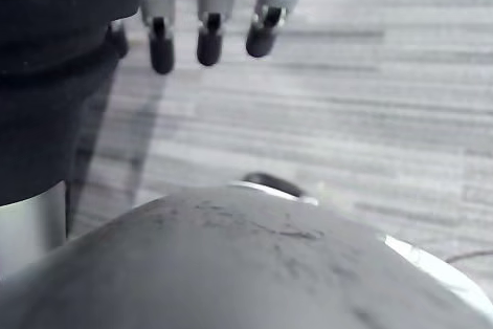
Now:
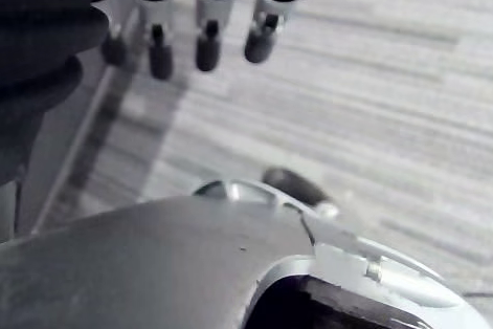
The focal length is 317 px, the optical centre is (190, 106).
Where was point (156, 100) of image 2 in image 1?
[129, 132]
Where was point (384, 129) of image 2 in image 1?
[339, 120]
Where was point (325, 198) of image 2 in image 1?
[302, 193]
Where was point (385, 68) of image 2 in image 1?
[329, 67]
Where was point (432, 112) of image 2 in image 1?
[377, 97]
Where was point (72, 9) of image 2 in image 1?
on the gripper
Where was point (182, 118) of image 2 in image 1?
[157, 144]
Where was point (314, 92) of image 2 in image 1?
[272, 98]
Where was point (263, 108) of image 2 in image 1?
[230, 121]
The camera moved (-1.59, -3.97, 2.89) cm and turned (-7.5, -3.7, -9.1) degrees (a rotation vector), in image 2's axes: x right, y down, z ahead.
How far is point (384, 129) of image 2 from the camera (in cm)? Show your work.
Match in image 1: (339, 120)
Lens distortion: small
With the camera's turn undone = (339, 120) rotated by (7.5, 3.7, 9.1) degrees = (363, 104)
Parallax in y = 104 - 129 = -25 px
Pixels from centre = 104 - 106 = -2 px
Depth = (focal length * move down - pixels from centre * move ahead) / parallax = (317 * (-3.97) - (-2) * 2.89) / (-25) = (-1258.49 - (-5.78)) / (-25) = -1252.71 / (-25) = 50.1 cm
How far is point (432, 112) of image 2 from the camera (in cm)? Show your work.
Match in image 1: (377, 97)
Lens distortion: small
With the camera's turn undone = (377, 97) rotated by (7.5, 3.7, 9.1) degrees = (409, 87)
Parallax in y = 87 - 112 = -25 px
Pixels from centre = 87 - 106 = -19 px
Depth = (focal length * move down - pixels from centre * move ahead) / parallax = (317 * (-3.97) - (-19) * 2.89) / (-25) = (-1258.49 - (-54.91)) / (-25) = -1203.58 / (-25) = 48.1 cm
